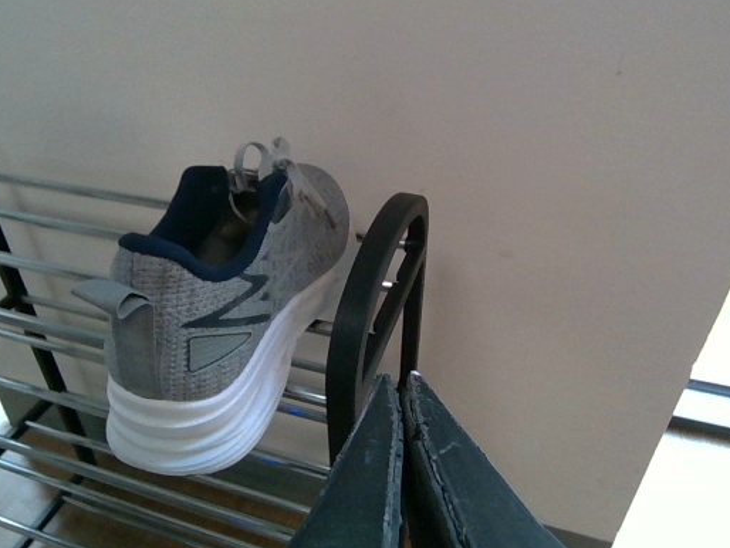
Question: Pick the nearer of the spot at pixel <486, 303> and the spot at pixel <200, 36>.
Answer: The spot at pixel <200, 36>.

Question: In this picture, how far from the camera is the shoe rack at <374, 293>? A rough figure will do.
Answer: About 317 mm.

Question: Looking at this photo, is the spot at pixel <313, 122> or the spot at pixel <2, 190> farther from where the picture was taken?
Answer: The spot at pixel <2, 190>.

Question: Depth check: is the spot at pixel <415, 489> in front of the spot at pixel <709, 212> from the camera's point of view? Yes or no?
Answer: Yes.

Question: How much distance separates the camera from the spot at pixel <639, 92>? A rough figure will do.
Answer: About 410 mm.

